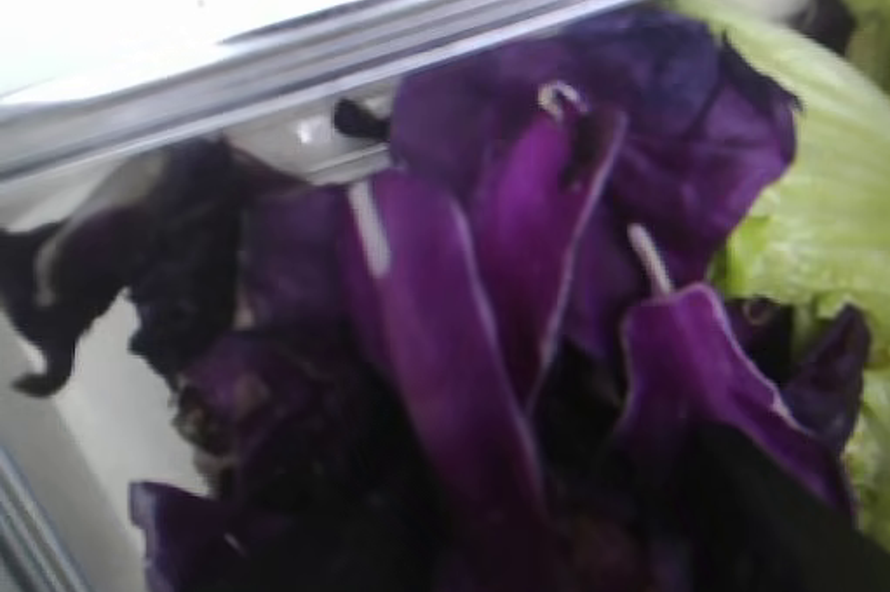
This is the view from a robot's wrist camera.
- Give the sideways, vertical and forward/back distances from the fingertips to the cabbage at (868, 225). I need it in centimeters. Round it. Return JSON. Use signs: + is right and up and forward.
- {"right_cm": 4, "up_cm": 4, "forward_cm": 1}
